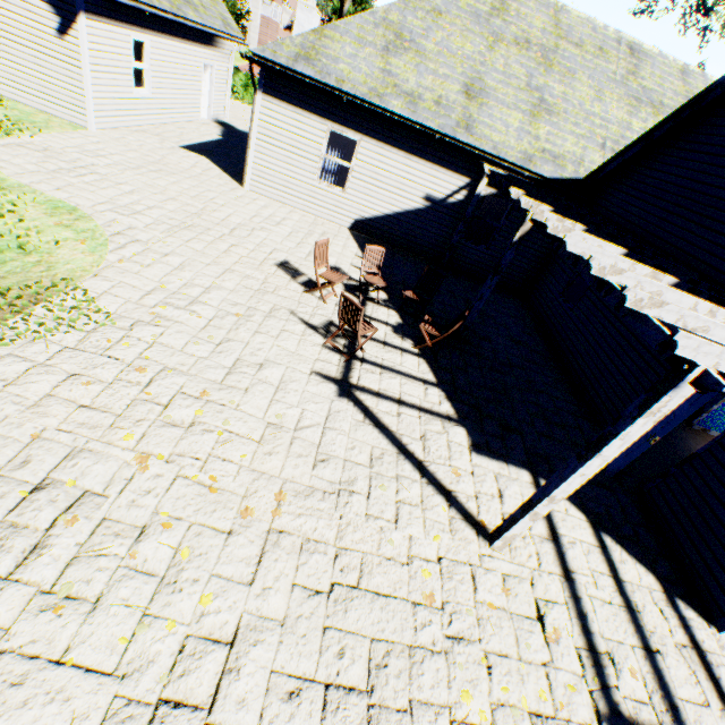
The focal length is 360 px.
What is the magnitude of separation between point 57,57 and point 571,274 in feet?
51.6

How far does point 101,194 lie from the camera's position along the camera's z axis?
821cm

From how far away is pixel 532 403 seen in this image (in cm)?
743

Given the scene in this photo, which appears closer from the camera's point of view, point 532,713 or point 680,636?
point 532,713

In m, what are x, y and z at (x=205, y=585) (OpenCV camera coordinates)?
(-1.40, 1.99, 3.24)

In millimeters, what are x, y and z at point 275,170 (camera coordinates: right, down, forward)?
(-2689, -5959, 11250)

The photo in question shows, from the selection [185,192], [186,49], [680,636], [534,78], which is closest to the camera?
[680,636]

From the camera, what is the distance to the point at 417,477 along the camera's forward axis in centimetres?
497

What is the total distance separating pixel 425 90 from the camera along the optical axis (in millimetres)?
10211

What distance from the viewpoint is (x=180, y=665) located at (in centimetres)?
279

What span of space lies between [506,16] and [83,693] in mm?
17258

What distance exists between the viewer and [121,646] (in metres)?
2.77

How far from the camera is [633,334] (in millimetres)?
7516

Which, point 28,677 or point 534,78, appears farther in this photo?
point 534,78

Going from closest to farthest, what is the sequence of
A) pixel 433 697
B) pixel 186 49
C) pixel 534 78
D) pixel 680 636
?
pixel 433 697
pixel 680 636
pixel 534 78
pixel 186 49

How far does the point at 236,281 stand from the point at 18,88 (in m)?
10.6

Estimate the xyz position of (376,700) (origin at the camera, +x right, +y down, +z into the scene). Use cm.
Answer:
(12, 282, 302)

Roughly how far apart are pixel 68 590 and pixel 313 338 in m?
4.63

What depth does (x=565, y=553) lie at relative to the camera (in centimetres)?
482

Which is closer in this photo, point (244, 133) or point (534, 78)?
point (534, 78)

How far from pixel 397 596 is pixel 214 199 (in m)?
10.5

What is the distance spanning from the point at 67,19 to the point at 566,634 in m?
16.8

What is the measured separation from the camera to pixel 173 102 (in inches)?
571
